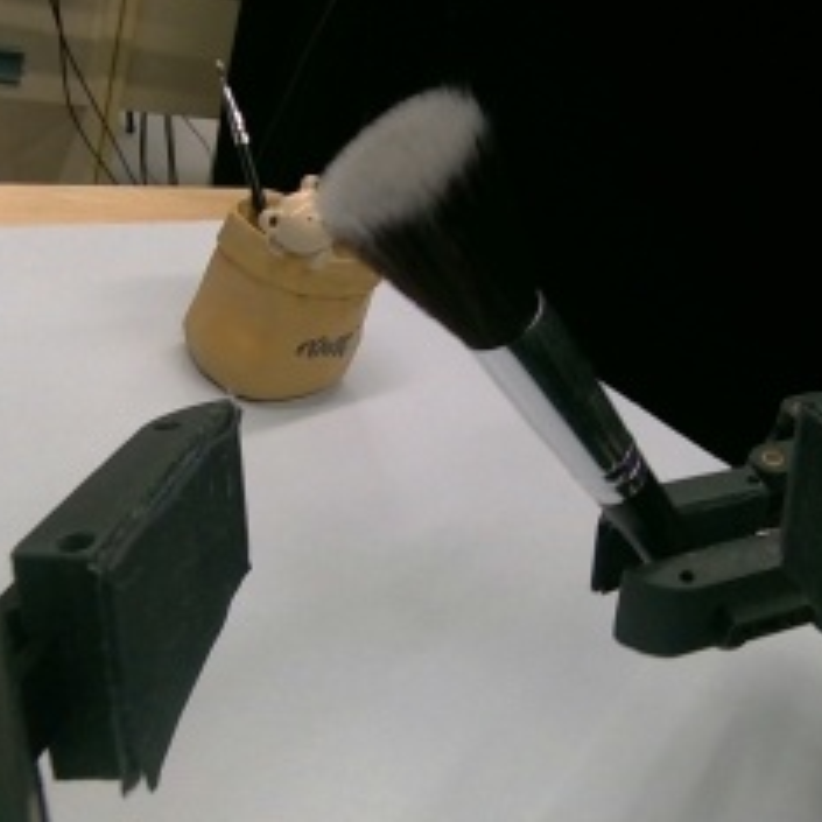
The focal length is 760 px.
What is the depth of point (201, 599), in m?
0.09
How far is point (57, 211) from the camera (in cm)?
48.6
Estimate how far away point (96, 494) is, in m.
0.07
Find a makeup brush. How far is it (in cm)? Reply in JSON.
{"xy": [414, 194], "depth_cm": 9.1}
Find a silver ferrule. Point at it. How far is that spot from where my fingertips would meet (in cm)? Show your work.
Where the fingertips would meet: at (503, 451), depth ≈ 11.4 cm
Silver ferrule: at (536, 369), depth ≈ 11.5 cm
Ahead = object depth − fingertip depth = 11.5 − 11.4 = 0.1 cm
Right of the fingertips ≈ 0.5 cm
Down from the fingertips ≈ -1.2 cm
Distance = √(ahead² + right² + down²) = √(0.1² + 0.5² + (-1.2)²) = 1.3 cm
